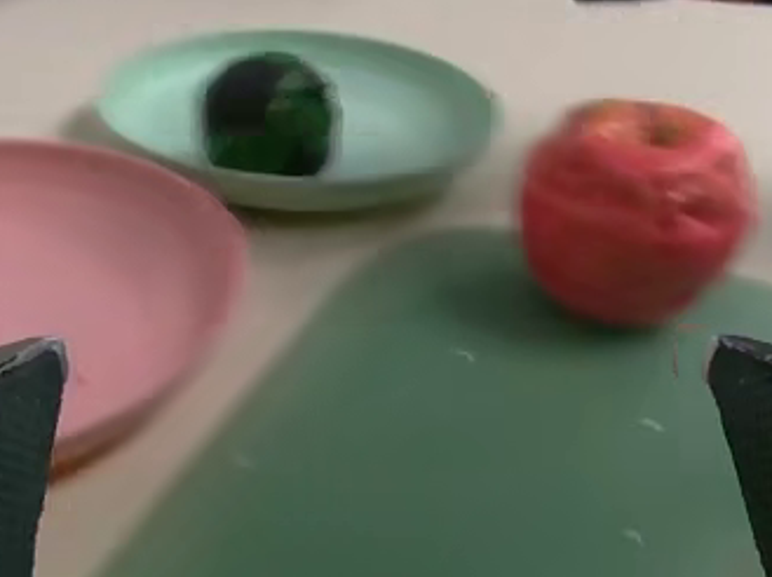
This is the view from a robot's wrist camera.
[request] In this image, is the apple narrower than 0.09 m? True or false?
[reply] true
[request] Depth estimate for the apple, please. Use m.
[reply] 0.28
